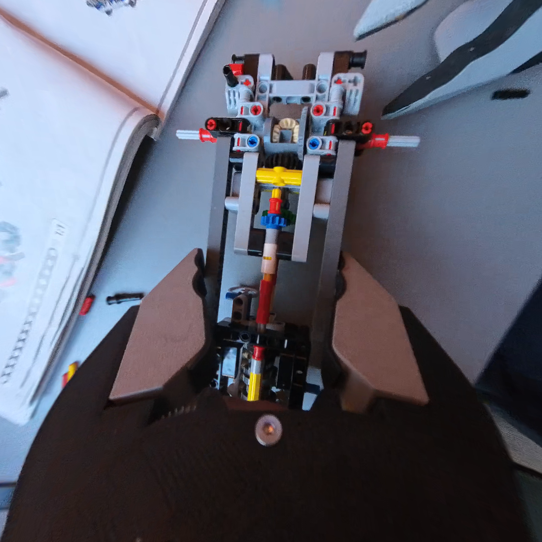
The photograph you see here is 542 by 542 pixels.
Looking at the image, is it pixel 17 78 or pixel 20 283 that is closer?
pixel 17 78

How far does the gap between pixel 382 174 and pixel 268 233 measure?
11.1 centimetres

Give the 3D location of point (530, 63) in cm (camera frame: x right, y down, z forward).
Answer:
(13.9, -11.1, 12.2)

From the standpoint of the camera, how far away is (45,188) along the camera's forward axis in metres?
0.15

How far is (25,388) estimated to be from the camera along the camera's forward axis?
7.05 inches

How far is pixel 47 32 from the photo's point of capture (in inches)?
5.87

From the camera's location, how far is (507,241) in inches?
7.06

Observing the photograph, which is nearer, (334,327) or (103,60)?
(334,327)

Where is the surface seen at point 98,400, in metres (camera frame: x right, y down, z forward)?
(-0.044, 0.033, 0.058)

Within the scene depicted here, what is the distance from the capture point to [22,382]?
17.9 cm

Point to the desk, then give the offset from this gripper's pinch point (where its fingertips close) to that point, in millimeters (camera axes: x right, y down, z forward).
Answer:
[439,220], offset (131, -24, 24)

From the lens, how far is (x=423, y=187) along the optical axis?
0.17m

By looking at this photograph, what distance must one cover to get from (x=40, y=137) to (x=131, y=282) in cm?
10.6

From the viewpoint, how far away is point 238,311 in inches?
5.18

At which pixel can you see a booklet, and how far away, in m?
(73, 176), 0.148 m

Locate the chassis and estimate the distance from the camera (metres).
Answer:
(281, 187), 0.124 metres

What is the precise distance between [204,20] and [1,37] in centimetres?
12.1

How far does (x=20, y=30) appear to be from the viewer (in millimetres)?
140

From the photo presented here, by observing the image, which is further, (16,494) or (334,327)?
(334,327)

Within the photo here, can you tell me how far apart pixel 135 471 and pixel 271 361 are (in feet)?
0.29
